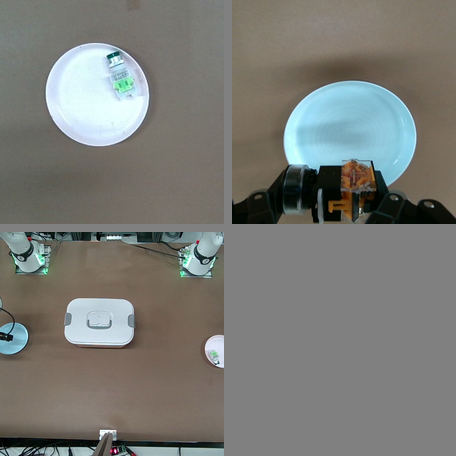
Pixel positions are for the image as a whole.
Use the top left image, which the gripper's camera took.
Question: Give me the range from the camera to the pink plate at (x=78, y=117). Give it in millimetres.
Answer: 611 mm.

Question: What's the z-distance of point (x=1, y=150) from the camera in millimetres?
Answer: 645 mm.

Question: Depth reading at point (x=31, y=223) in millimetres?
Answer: 661 mm.

